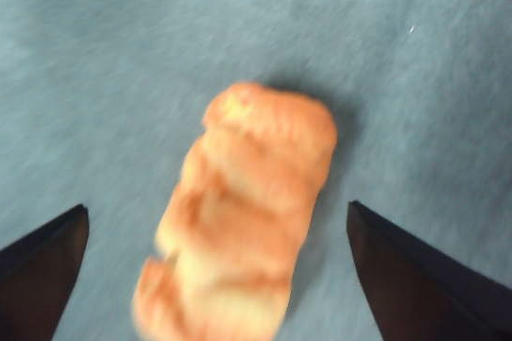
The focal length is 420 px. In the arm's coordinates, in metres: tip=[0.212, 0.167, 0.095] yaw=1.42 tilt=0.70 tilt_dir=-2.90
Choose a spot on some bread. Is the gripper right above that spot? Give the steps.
Bread: pixel (237, 206)
Spot straight below the gripper: (249, 221)
Offset right in the image ≈ -0.005 m
Offset up in the image ≈ 0.005 m
Image right, in the arm's axes = (cos(yaw), sin(yaw)) = (cos(1.42), sin(1.42)) = (0.150, 0.989)
Image up, in the arm's axes = (-sin(yaw), cos(yaw)) = (-0.989, 0.150)
Move = offset right × image right + offset up × image up = -0.005 × (0.150, 0.989) + 0.005 × (-0.989, 0.150) = (-0.006, -0.004) m
Goal = tip + move = (0.212, 0.167) + (-0.006, -0.004) = (0.206, 0.163) m
Length of the move = √((-0.006)² + (-0.004)²) = 0.007 m
Lined up (within 0.02 m)? 0.007 < 0.02, so yes
